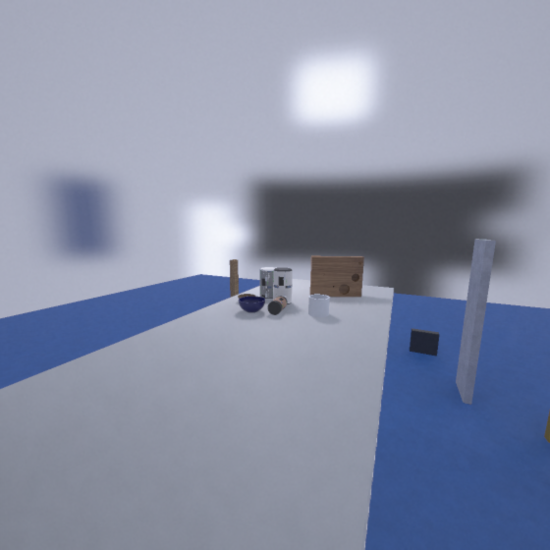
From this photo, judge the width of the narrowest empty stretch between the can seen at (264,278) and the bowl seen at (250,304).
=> About 11.7 centimetres.
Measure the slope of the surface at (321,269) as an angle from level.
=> About 89 deg.
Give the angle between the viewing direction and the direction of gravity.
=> About 80 deg.
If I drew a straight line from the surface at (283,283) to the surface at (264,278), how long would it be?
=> About 10.9 centimetres.
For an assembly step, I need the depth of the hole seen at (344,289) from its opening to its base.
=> About 1.8 centimetres.
